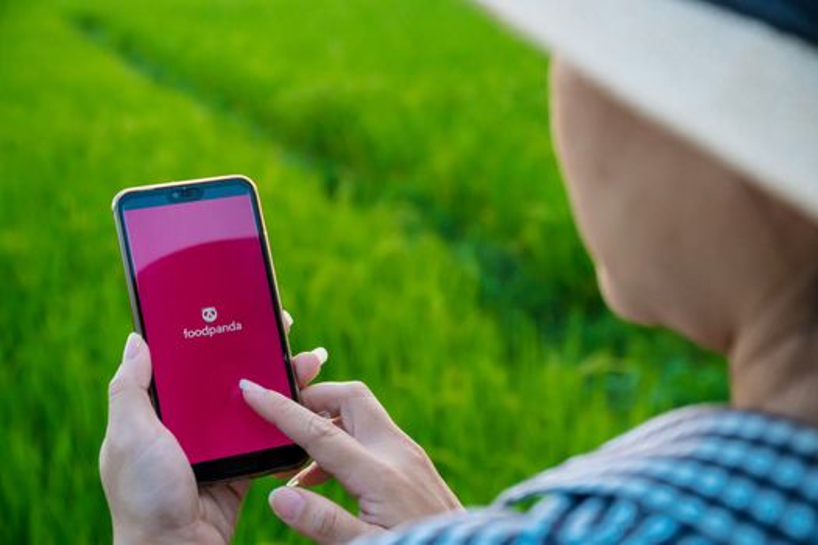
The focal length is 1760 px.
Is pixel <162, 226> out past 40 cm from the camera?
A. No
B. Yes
B. Yes
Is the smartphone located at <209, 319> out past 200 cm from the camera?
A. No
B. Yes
A. No
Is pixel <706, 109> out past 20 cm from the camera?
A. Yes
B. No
A. Yes
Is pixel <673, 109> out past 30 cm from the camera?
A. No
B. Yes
B. Yes
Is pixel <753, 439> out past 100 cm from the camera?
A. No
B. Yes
A. No
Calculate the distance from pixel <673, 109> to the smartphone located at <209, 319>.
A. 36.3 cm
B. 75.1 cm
A. 36.3 cm
